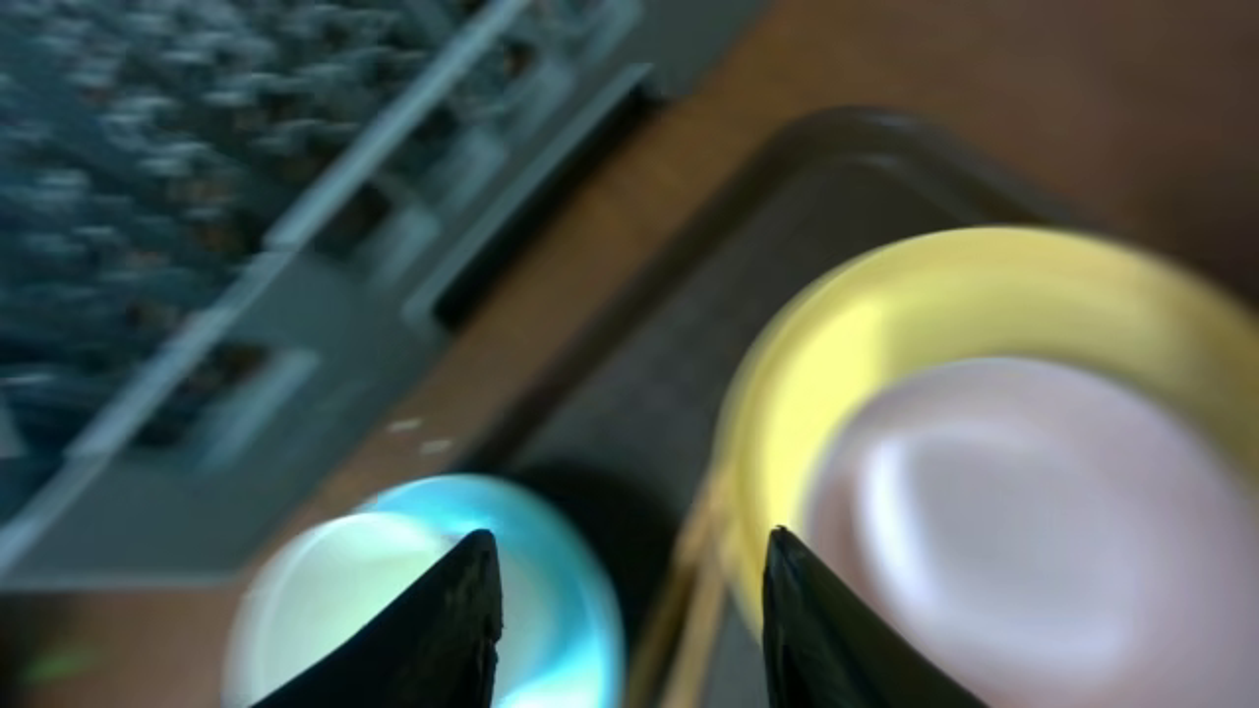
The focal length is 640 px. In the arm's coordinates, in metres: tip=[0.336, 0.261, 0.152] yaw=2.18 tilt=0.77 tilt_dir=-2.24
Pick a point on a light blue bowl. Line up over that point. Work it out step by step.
Light blue bowl: pixel (461, 502)
Where the gripper would land: (735, 565)
Gap right in the image ≈ -0.088 m
Gap up in the image ≈ 0.021 m
Image right, in the arm's axes = (cos(yaw), sin(yaw)) = (cos(2.18), sin(2.18)) = (-0.572, 0.820)
Image up, in the arm's axes = (-sin(yaw), cos(yaw)) = (-0.820, -0.572)
Move = gap right · image right + gap up · image up = -0.088 · (-0.572, 0.820) + 0.021 · (-0.820, -0.572) = (0.033, -0.084) m
New position = tip + move = (0.336, 0.261) + (0.033, -0.084) = (0.369, 0.177) m
Distance to move = √(0.033² + (-0.084)²) = 0.090 m
Lined up before moving (within 0.02 m)? 0.090 ≥ 0.02, so no
